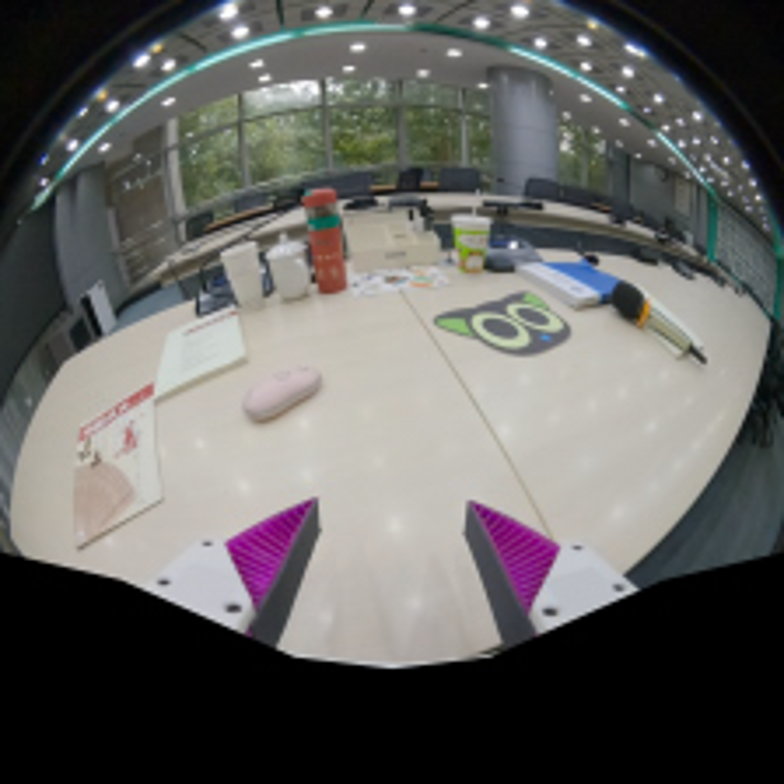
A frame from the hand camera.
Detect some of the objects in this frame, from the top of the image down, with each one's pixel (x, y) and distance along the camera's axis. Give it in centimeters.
- black office chair: [453, 180], 268.4 cm
- black office chair: [407, 180], 250.1 cm
- black office chair: [537, 187], 276.4 cm
- black office chair: [572, 194], 313.8 cm
- black office chair: [288, 197], 219.6 cm
- black office chair: [257, 201], 346.5 cm
- red bottle: [323, 222], 51.0 cm
- black office chair: [197, 225], 344.5 cm
- green and white cup: [470, 232], 56.5 cm
- beige box: [376, 239], 69.3 cm
- white paper cup: [243, 267], 51.1 cm
- white ceramic mug: [292, 278], 55.9 cm
- cat face mouse pad: [523, 323], 47.9 cm
- white notebook: [211, 344], 47.5 cm
- pink computer mouse: [278, 393], 34.5 cm

